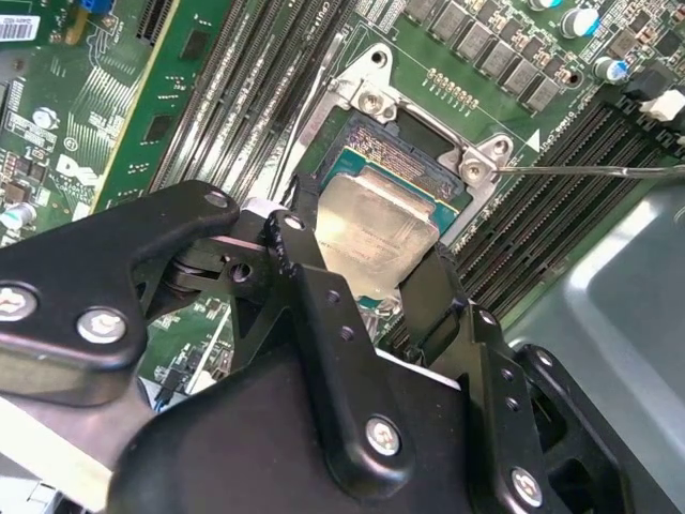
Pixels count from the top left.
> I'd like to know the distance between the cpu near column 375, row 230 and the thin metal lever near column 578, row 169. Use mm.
83 mm
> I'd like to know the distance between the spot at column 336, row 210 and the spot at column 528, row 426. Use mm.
82 mm
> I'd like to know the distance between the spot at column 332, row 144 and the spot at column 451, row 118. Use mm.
44 mm
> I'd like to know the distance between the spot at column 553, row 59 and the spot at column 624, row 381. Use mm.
112 mm
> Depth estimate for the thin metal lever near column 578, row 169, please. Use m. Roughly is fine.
0.16 m
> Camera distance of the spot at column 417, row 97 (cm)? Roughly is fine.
15 cm
